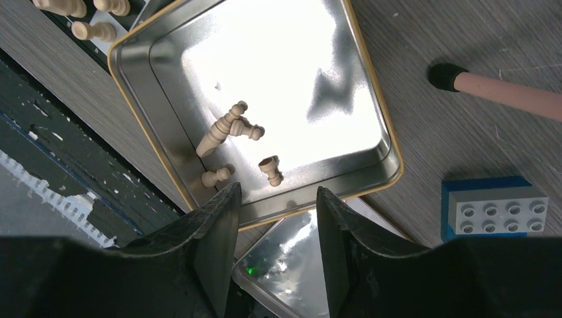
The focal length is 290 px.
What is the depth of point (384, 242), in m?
0.076
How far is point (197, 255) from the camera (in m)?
0.073
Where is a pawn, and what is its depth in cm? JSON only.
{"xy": [211, 178], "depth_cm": 28.9}
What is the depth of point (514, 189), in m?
0.234
